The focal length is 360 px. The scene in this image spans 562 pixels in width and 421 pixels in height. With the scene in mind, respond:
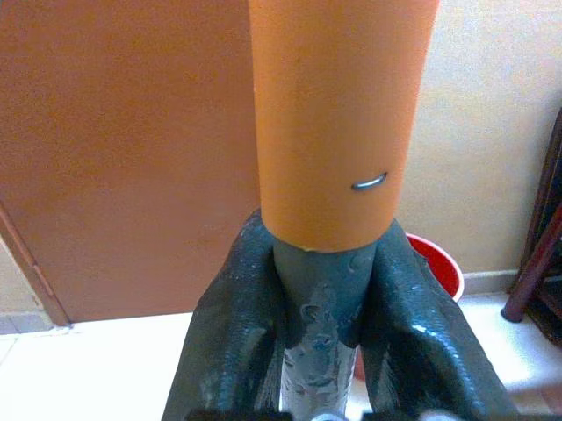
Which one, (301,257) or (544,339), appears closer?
(301,257)

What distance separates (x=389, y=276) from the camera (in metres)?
0.07

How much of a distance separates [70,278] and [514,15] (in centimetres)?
116.5

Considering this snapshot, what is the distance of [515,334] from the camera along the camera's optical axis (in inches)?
36.87

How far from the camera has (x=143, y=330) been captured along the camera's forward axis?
99.2 cm

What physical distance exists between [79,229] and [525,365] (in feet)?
3.70

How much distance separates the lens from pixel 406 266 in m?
0.07

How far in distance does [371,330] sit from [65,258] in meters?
1.01

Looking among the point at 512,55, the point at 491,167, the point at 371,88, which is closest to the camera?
the point at 371,88

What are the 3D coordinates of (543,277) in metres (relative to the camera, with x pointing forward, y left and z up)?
(0.885, -0.646, -0.166)

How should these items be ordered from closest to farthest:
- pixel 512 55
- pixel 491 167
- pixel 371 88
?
pixel 371 88 → pixel 512 55 → pixel 491 167

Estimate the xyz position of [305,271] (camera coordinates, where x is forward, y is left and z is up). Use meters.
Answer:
(0.064, -0.004, -0.011)

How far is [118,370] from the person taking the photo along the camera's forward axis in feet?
2.96

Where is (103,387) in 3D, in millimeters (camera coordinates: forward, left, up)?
(868, 439, -430)

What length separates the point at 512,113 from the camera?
78.9 centimetres

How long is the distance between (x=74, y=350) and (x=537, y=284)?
3.991ft

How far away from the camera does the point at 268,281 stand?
0.07m

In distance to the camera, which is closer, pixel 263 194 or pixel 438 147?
pixel 263 194

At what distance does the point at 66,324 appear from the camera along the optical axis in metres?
1.02

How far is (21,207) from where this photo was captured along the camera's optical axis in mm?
819

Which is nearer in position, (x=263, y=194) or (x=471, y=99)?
(x=263, y=194)

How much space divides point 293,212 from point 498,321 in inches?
44.33

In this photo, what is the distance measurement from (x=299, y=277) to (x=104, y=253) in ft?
3.15
